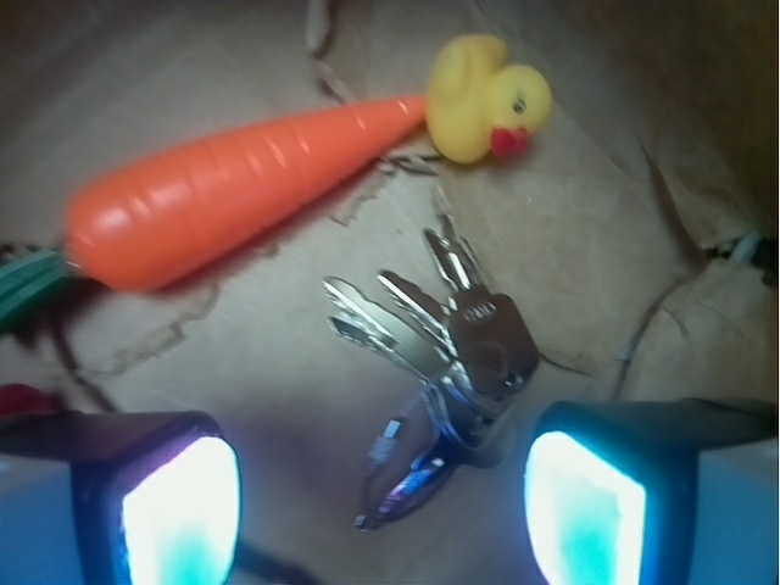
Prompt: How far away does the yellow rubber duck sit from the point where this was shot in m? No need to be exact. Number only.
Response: 0.09

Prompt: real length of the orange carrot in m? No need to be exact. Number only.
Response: 0.09

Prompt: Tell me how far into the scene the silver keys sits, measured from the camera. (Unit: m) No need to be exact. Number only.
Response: 0.11

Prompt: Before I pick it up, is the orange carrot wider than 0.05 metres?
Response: Nope

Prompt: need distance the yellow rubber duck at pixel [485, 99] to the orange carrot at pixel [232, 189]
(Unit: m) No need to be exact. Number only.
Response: 0.06

